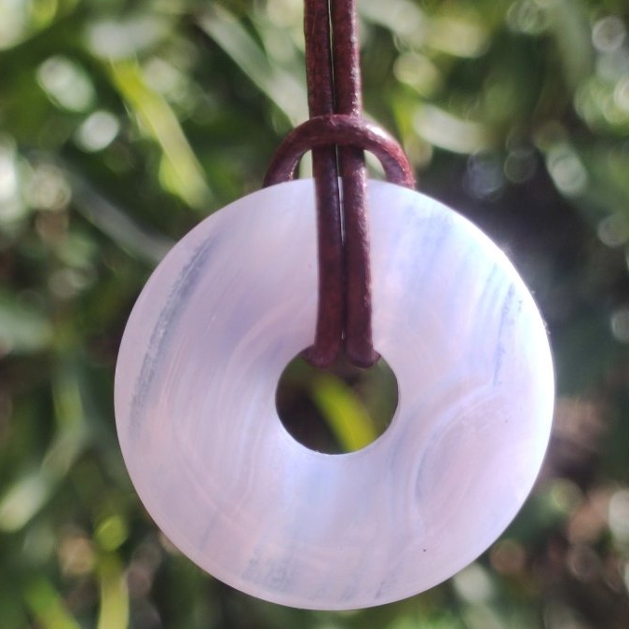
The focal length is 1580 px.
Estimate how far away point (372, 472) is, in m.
0.146
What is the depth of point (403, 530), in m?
0.146
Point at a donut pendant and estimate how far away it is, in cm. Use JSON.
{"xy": [299, 488], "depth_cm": 14.5}
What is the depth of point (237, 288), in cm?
14.4
